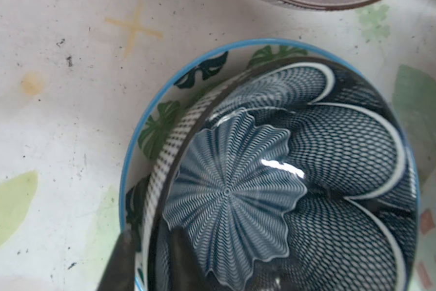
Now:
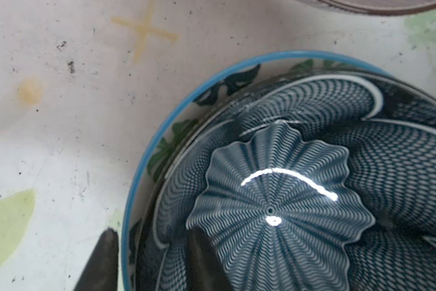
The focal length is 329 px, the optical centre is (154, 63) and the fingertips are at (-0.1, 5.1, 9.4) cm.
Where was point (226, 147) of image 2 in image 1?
[197, 135]
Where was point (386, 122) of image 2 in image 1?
[327, 105]
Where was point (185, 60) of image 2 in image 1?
[170, 54]
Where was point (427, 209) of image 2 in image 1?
[348, 174]
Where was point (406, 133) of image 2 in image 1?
[340, 113]
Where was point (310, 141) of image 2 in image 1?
[261, 126]
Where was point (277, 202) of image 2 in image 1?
[232, 183]
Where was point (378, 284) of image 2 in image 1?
[310, 242]
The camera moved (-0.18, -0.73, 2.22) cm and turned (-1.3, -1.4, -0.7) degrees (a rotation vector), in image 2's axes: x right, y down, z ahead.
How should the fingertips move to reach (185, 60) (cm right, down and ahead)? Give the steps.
Match in image 1: (170, 54)
Lens distortion: small
Corrected for the turn = (170, 54) rotated by (1.3, 1.4, 0.7) degrees = (178, 47)
Shift in y = 47 − 60 = -13 px
Pixels from centre = 47 − 63 = -16 px
Depth = (focal length × move down − pixels from centre × move ahead) / shift = (329 × (-0.73) − (-16) × 2.22) / (-13) = (-240.17 − (-35.52)) / (-13) = -204.65 / (-13) = 15.7 cm
Right of the camera = (x − centre x) × depth / focal length = (185 − 154) × 15.7 / 329 = 1.5 cm
Down from the camera = (y − centre y) × depth / focal length = (60 − 63) × 15.7 / 329 = -0.1 cm
From the fingertips = (right, down, depth) − fingertips = (1.5, -0.1, 15.7) − (-0.1, 5.1, 9.4) = (1.6, -5.2, 6.3) cm
Between the fingers? no
